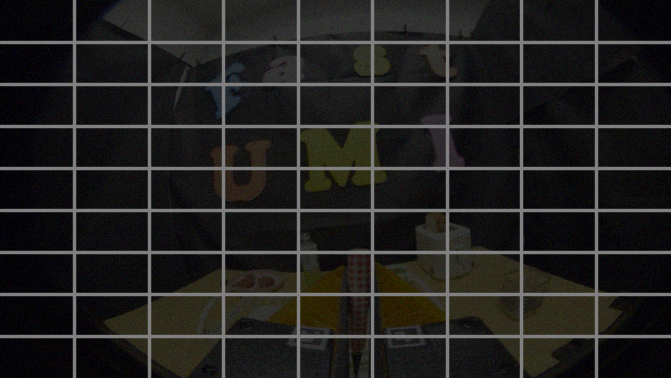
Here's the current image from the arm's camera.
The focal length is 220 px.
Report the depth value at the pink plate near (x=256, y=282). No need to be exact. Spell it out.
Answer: Twenty-eight inches.
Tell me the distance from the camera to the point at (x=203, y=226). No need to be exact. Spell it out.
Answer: Thirty-six inches.
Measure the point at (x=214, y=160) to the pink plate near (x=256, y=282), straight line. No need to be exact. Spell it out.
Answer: Twenty-six inches.
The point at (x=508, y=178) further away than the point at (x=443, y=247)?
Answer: Yes.
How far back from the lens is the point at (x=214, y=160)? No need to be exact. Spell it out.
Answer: Thirty-seven inches.
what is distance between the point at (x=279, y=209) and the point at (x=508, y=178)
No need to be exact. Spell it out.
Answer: Forty-two inches.
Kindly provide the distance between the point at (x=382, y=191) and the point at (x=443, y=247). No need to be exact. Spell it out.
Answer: Sixteen inches.
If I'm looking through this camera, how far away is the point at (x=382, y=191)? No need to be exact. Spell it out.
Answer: Thirty-five inches.
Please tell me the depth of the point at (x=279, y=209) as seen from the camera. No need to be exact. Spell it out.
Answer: Thirty-six inches.
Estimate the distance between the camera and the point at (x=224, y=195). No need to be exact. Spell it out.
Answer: Thirty-six inches.
